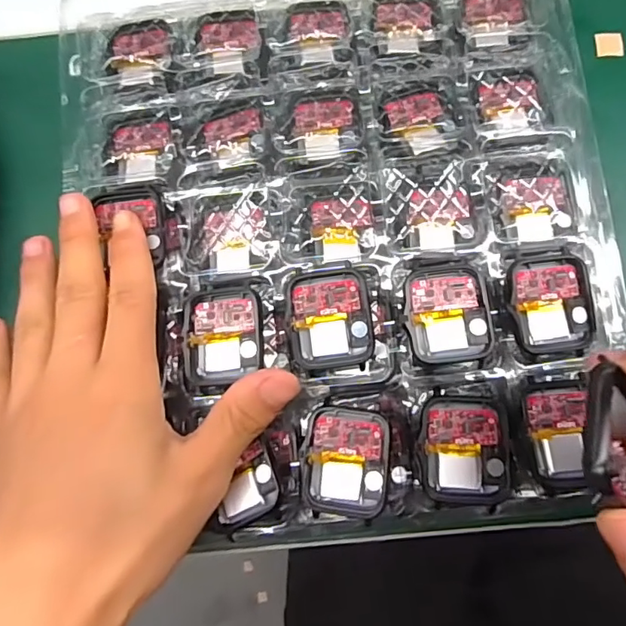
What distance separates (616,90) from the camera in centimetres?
27.7

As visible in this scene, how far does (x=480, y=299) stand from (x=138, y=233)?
0.162m

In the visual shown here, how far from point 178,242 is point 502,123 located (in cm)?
17.2

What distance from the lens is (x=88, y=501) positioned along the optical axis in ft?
0.659

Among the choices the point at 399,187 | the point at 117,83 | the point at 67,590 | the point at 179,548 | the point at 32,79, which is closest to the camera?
the point at 67,590

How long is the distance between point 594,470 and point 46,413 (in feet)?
0.650

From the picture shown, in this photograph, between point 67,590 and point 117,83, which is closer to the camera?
point 67,590

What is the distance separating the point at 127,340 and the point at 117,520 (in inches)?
2.74

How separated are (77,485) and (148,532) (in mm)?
31

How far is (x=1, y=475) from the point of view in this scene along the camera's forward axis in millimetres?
211

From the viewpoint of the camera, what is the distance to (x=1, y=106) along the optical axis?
297 mm

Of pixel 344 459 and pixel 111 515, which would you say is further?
pixel 344 459

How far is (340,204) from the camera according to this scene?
0.246m

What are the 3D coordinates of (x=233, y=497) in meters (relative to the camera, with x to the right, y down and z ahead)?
(-0.033, 0.077, 0.236)

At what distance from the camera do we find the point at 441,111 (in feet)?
0.845

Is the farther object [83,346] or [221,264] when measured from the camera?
[221,264]

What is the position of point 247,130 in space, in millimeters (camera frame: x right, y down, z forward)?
(-34, -98, 265)

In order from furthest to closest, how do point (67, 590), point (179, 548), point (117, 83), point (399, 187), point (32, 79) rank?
1. point (32, 79)
2. point (117, 83)
3. point (399, 187)
4. point (179, 548)
5. point (67, 590)

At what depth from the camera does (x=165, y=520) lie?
20.8cm

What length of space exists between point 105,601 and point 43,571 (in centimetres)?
2.3

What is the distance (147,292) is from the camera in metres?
0.240

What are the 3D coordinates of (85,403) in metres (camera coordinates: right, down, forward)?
(-0.089, 0.034, 0.216)

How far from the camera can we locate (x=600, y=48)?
11.02 inches
